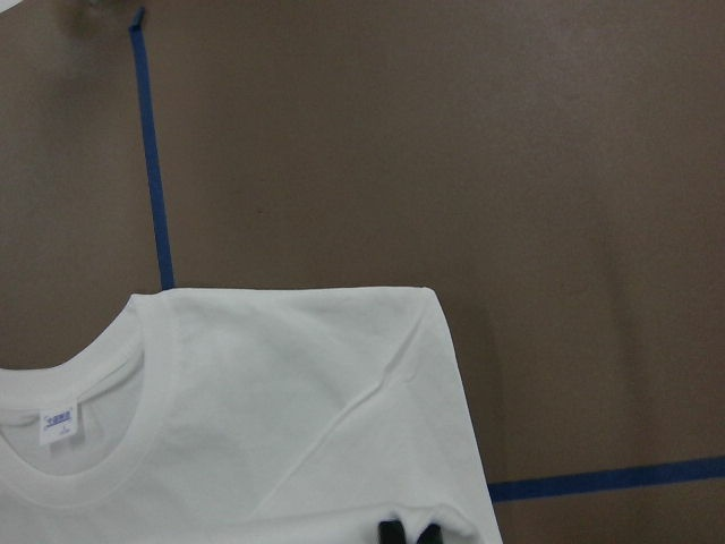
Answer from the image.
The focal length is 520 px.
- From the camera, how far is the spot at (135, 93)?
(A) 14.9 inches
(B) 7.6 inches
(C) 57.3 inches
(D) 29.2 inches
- A
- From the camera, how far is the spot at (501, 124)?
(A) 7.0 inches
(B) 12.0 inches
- B
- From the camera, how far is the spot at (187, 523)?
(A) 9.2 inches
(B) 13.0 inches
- B
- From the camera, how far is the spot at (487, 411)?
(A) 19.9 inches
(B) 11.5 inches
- B
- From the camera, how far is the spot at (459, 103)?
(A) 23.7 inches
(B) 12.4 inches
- B
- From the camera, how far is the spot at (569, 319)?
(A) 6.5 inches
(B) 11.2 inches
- B
